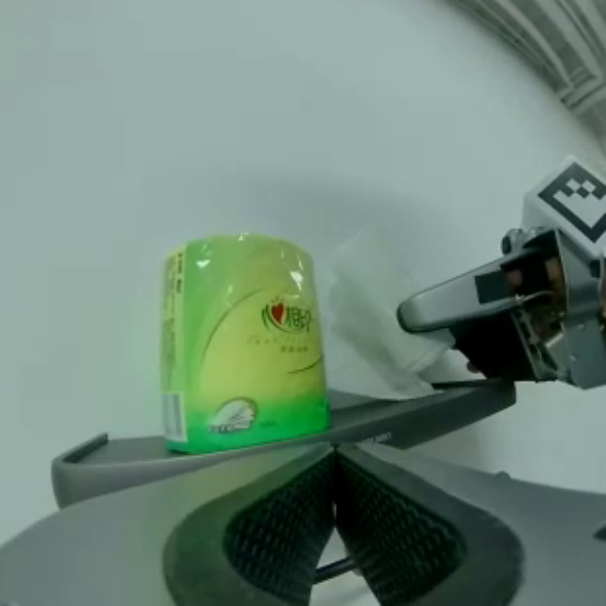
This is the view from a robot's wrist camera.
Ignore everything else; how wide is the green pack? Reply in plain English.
That'd be about 8.1 centimetres.
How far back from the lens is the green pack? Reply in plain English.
I'd say 12.9 centimetres.
